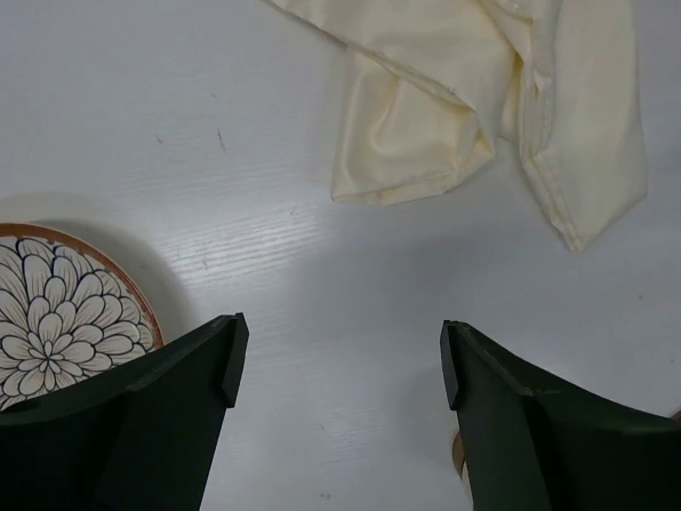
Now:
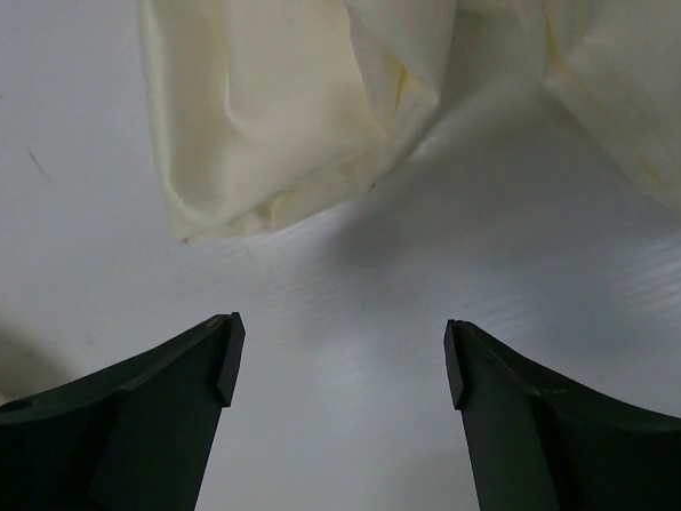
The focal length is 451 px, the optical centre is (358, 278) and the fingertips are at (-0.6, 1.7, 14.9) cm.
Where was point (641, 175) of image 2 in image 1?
[554, 214]
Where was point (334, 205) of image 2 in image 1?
[416, 199]
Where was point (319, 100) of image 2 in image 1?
[423, 146]
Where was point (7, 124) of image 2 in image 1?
[215, 112]
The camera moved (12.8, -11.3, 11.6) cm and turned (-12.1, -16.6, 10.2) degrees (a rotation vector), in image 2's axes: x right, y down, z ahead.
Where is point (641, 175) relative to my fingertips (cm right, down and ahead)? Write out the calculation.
Match in image 1: (554, 214)
Lens distortion: small
With the camera's turn undone = (554, 214) rotated by (12.1, 16.6, -10.2) degrees = (730, 30)
Shift in y = 30 − 175 = -145 px
Pixels from centre = 30 − 278 = -248 px
Depth = (focal length × move down − pixels from centre × move ahead) / shift = (451 × (-11.3) − (-248) × 11.6) / (-145) = (-5096.3 − (-2876.8)) / (-145) = -2219.5 / (-145) = 15.3 cm
Right of the camera = (x − centre x) × depth / focal length = (641 − 358) × 15.3 / 451 = 9.6 cm
Down from the camera = (y − centre y) × depth / focal length = (175 − 278) × 15.3 / 451 = -3.5 cm
From the fingertips = (right, down, depth) − fingertips = (9.6, -3.5, 15.3) − (-0.6, 1.7, 14.9) = (10.2, -5.2, 0.4) cm
Is that point where the fingertips would close? no
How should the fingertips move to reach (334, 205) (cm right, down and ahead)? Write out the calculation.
Match in image 1: (416, 199)
Lens distortion: small
With the camera's turn undone = (416, 199) rotated by (12.1, 16.6, -10.2) degrees = (540, 60)
Shift in x = 540 − 334 = 206 px
Pixels from centre = 540 − 358 = 182 px
Depth = (focal length × move right − pixels from centre × move ahead) / shift = (451 × 12.8 − 182 × 11.6) / 206 = (5772.8 − 2111.2) / 206 = 3661.6 / 206 = 17.8 cm
Right of the camera = (x − centre x) × depth / focal length = (334 − 358) × 17.8 / 451 = -0.9 cm
Down from the camera = (y − centre y) × depth / focal length = (205 − 278) × 17.8 / 451 = -2.9 cm
From the fingertips = (right, down, depth) − fingertips = (-0.9, -2.9, 17.8) − (-0.6, 1.7, 14.9) = (-0.3, -4.6, 2.9) cm
Is that point where the fingertips would close? no
